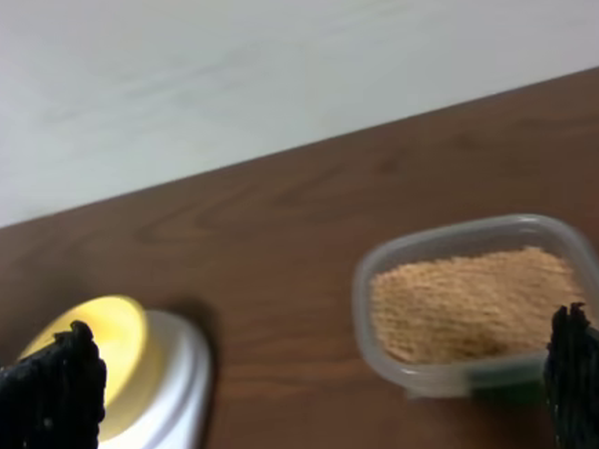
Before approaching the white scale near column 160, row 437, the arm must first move 11.9 centimeters to the left and 23.1 centimeters down.
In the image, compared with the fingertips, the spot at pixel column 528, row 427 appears lower.
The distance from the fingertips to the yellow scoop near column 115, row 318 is 33.9 centimeters.
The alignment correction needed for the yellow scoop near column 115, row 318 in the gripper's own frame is 17.2 centimeters to the left and 17.4 centimeters down.
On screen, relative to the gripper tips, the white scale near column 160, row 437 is lower.
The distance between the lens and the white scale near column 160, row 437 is 34.1 centimeters.
